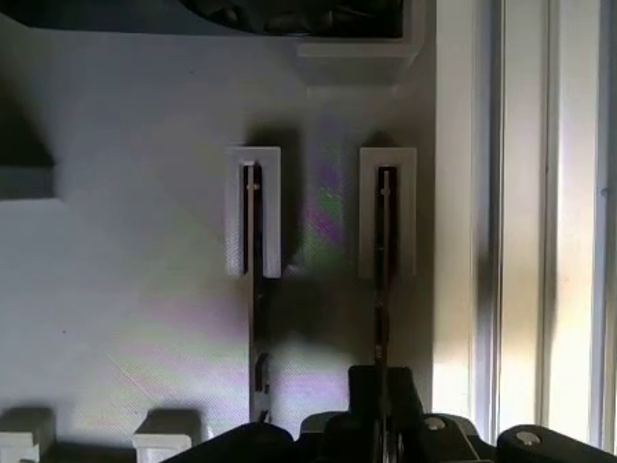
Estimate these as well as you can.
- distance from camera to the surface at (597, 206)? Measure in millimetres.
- 167 millimetres.
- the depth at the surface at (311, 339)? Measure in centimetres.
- The depth is 17.1 centimetres.
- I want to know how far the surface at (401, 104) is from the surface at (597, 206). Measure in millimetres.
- approx 71 millimetres
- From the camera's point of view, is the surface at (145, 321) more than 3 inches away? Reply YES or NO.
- YES.
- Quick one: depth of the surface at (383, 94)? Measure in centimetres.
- 16.2 centimetres, roughly.
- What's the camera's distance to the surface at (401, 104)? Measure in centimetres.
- The camera is 16.2 centimetres from the surface at (401, 104).
